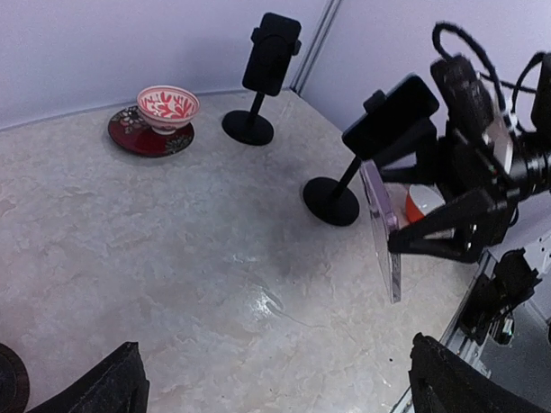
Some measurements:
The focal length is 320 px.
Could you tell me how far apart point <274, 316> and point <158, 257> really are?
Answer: approx. 166 mm
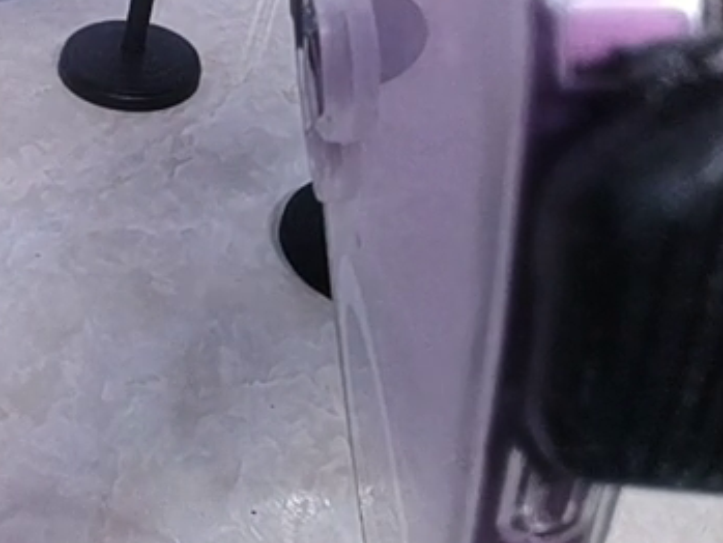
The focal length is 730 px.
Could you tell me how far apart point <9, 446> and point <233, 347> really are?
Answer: approx. 132 mm
